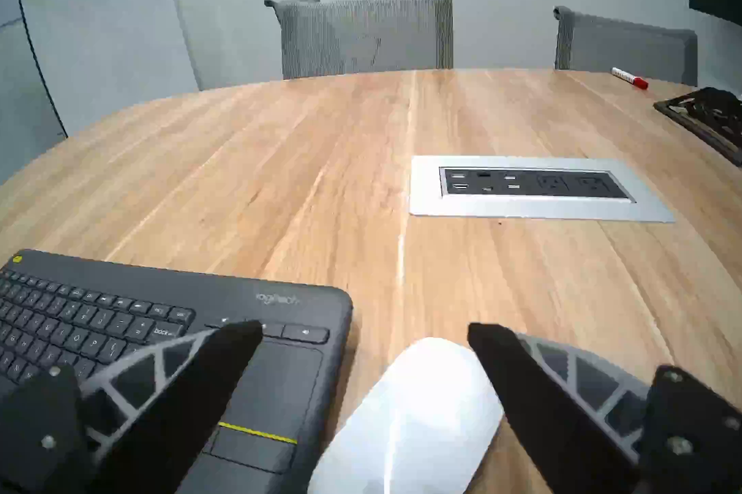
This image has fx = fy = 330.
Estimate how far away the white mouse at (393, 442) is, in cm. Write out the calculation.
Physical size: about 5.6 cm
Edges: (352, 413), (464, 491)
Size in pixels = sqrt((464 - 352)^2 + (491 - 413)^2) = 136 px
Depth = focal length * physical size / size in pixels = 330 * 5.6 / 136 = 13.6 cm
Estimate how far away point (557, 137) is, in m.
0.407
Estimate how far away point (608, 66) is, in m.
0.742
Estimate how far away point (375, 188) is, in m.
0.335
